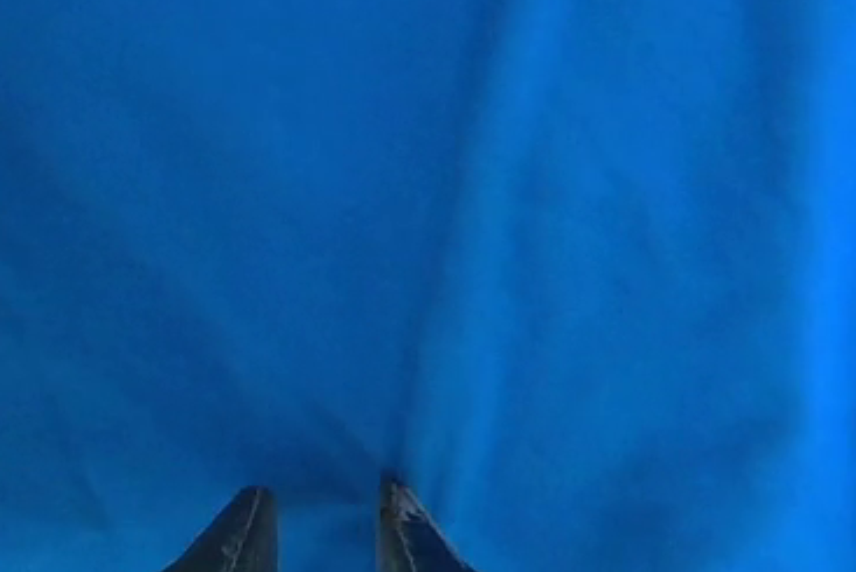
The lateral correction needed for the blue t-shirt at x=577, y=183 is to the right.
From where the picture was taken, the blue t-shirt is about 11.4 cm away.
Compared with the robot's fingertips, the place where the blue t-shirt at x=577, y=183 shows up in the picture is higher.
